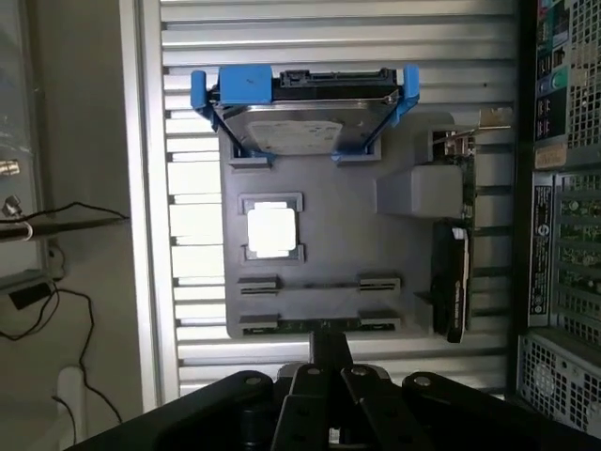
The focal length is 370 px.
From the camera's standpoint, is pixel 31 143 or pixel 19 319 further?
pixel 19 319

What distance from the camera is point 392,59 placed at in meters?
0.345

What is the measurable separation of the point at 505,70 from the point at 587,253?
0.591 ft

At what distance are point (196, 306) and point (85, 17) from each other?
123.8 centimetres

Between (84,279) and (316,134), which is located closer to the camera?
(316,134)

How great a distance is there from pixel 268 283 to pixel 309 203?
0.082 m

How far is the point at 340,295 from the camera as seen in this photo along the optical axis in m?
0.346

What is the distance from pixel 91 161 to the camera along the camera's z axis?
118.2 centimetres

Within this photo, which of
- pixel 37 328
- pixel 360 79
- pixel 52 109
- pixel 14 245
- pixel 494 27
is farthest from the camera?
pixel 37 328

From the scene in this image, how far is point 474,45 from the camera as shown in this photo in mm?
344

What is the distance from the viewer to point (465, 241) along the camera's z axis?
0.883 ft

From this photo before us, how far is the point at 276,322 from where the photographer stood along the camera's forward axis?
1.073 feet

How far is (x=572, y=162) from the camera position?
283 millimetres

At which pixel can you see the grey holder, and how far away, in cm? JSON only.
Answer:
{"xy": [338, 255], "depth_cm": 34.4}

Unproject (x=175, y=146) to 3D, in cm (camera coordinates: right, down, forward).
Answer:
(-11.7, -7.9, 34.7)

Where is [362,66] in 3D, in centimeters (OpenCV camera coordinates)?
(5.8, -15.4, 34.6)

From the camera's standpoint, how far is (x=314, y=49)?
0.345 metres

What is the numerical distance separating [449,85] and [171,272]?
0.319 meters
